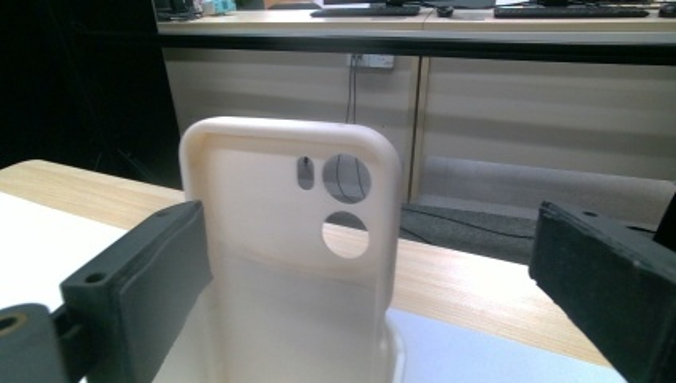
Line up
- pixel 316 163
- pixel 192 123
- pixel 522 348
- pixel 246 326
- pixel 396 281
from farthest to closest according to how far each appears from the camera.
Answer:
pixel 192 123
pixel 396 281
pixel 522 348
pixel 246 326
pixel 316 163

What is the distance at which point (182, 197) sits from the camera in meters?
0.428

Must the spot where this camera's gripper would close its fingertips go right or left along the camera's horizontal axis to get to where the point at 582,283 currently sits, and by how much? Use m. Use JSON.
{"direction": "right", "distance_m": 0.045}

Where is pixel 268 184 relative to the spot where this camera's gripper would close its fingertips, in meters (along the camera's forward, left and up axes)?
(0.015, 0.034, 0.009)

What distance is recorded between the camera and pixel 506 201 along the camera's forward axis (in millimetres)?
1415

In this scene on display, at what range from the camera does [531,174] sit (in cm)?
131.1

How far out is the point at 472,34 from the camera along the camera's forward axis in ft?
2.725

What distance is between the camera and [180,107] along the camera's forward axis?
1.641 meters

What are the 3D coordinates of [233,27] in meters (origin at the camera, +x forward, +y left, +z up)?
(1.122, 0.338, 0.529)

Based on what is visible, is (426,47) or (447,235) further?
(447,235)

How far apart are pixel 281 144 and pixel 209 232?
0.052 meters

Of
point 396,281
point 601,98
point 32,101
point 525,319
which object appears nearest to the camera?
point 525,319

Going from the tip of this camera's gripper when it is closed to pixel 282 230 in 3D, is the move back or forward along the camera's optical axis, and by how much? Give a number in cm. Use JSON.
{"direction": "forward", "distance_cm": 2.0}

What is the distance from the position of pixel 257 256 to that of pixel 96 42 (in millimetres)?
1398

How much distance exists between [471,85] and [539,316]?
1.080 m

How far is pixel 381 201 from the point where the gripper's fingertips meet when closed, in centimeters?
0.7

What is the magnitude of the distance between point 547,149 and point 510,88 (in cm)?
26.0

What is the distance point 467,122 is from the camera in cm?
126.0

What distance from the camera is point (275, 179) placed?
4.98 inches

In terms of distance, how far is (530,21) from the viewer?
103.9 centimetres

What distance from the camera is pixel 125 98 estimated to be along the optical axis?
4.160 feet

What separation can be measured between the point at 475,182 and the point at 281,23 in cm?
95.1

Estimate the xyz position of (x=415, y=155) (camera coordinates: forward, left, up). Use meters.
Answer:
(1.397, -0.313, 0.142)

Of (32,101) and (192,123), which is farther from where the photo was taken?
(192,123)

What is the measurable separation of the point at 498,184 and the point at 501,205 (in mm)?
102

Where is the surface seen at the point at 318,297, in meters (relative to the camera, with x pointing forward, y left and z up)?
(0.138, 0.008, -0.042)

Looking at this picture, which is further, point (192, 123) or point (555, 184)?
point (192, 123)
